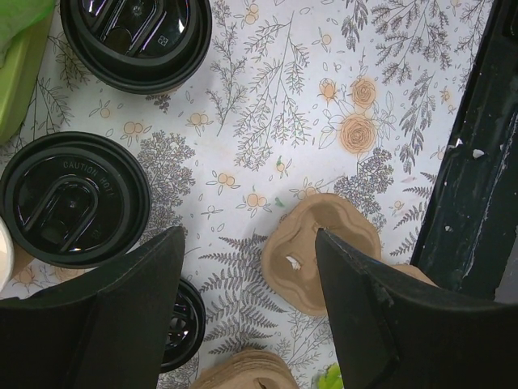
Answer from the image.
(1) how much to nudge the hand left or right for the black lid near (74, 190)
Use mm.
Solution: Close to 106 mm to the left.
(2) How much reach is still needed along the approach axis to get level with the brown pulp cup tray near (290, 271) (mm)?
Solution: Roughly 63 mm ahead of the tips.
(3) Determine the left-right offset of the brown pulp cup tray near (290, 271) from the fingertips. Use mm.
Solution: 38 mm to the right, roughly.
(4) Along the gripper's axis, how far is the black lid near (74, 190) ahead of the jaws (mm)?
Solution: Something like 42 mm.
